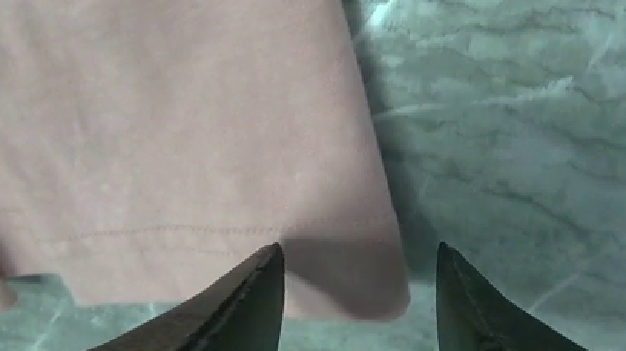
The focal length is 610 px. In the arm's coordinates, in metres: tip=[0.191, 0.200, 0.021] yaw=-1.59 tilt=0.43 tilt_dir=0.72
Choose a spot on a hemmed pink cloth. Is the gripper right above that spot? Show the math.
Hemmed pink cloth: at (123, 104)
Spot straight below the gripper: (362, 251)
Error right in the picture: about -0.065 m
Error up in the picture: about 0.032 m
Picture right, in the arm's axes = (cos(yaw), sin(yaw)) = (cos(-1.59), sin(-1.59)) = (-0.019, -1.000)
Picture up, in the arm's axes = (-sin(yaw), cos(yaw)) = (1.000, -0.019)
Move = error right * picture right + error up * picture up = -0.065 * (-0.019, -1.000) + 0.032 * (1.000, -0.019) = (0.033, 0.064) m
New position = tip + move = (0.191, 0.200) + (0.033, 0.064) = (0.224, 0.264) m
Distance to move = sqrt(0.033^2 + 0.064^2) = 0.072 m
Lined up (within 0.02 m)? 0.072 >= 0.02, so no
